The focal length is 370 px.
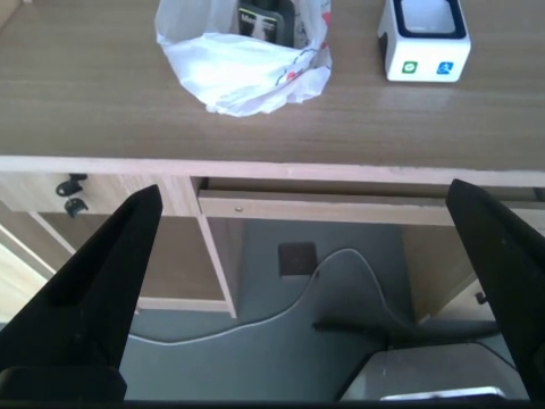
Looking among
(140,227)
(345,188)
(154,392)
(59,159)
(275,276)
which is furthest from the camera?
(275,276)

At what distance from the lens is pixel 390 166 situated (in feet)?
1.386

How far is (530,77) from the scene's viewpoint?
20.20 inches

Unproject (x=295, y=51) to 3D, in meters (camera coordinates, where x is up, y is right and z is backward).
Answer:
(0.168, 0.027, -0.421)

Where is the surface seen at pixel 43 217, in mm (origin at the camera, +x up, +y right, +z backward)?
(-22, -368, -604)

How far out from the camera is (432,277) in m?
0.912

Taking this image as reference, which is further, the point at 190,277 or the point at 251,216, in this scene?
the point at 190,277

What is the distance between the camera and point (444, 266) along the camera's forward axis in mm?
845

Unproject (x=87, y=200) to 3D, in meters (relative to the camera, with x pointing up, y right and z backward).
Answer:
(0.005, -0.247, -0.505)

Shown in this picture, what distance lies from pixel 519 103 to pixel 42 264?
2.598 feet

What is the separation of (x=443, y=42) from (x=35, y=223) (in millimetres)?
668

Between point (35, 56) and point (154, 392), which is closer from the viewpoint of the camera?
point (35, 56)

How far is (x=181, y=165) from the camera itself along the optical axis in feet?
1.403

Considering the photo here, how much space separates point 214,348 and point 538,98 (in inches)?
33.92

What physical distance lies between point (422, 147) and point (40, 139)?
447mm

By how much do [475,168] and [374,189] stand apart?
130mm

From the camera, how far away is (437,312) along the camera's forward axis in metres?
0.883

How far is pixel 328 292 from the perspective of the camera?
105.0cm

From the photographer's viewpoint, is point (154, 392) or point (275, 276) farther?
point (275, 276)

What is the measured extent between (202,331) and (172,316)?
0.319ft

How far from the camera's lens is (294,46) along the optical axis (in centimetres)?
46.7

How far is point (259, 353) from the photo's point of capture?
0.963 metres

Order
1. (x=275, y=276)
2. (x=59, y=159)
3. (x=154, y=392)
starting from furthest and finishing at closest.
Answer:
1. (x=275, y=276)
2. (x=154, y=392)
3. (x=59, y=159)
